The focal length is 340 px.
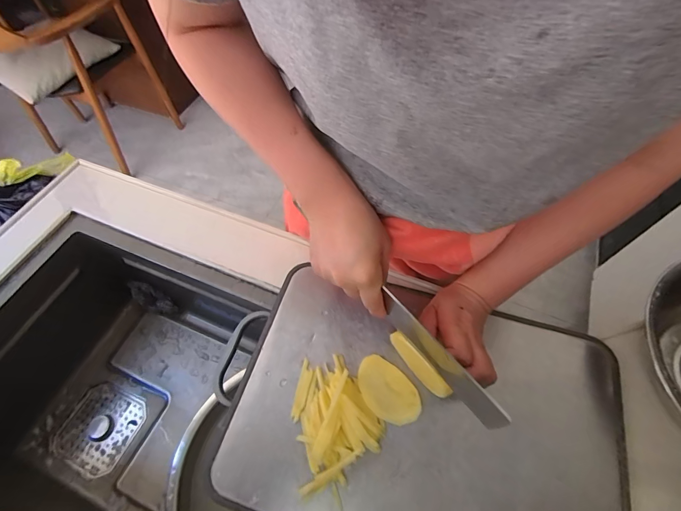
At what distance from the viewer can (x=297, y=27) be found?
204mm

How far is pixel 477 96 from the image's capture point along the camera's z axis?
0.193m

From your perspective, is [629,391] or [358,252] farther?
[629,391]

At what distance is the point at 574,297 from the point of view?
1217mm

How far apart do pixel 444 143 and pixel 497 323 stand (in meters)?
0.295

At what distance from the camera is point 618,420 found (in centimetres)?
38.1

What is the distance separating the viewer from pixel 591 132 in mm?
206

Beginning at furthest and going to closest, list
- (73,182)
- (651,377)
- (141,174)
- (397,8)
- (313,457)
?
(141,174) → (73,182) → (651,377) → (313,457) → (397,8)

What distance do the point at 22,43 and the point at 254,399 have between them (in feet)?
5.356

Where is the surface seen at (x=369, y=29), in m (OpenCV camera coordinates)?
(0.015, -0.120, 0.181)

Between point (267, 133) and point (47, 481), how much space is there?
0.683m

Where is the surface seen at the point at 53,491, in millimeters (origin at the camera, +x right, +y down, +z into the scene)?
(-472, 388, 562)

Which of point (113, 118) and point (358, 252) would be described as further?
point (113, 118)

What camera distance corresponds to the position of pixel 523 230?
358mm

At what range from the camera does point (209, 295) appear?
2.068 feet

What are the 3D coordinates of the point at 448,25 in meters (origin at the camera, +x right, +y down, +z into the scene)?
(0.057, -0.121, 0.180)

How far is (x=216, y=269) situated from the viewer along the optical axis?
516 mm

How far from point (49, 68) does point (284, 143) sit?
5.005 ft

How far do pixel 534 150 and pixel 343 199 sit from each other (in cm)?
16.0

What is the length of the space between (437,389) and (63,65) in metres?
1.705

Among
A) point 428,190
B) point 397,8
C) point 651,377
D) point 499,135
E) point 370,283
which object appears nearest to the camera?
point 397,8

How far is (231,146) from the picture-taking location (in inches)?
67.27

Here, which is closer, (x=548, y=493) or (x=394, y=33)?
(x=394, y=33)
